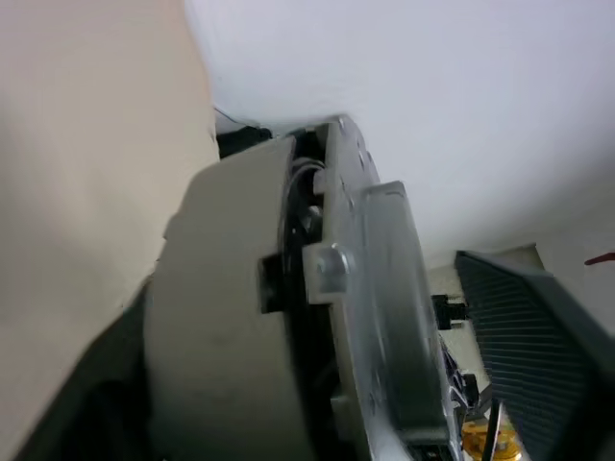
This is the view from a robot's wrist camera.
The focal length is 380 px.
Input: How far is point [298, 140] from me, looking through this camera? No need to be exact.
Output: 77 millimeters or so.
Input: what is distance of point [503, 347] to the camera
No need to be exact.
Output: It's about 79 millimeters away.
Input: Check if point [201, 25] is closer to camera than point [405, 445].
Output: no
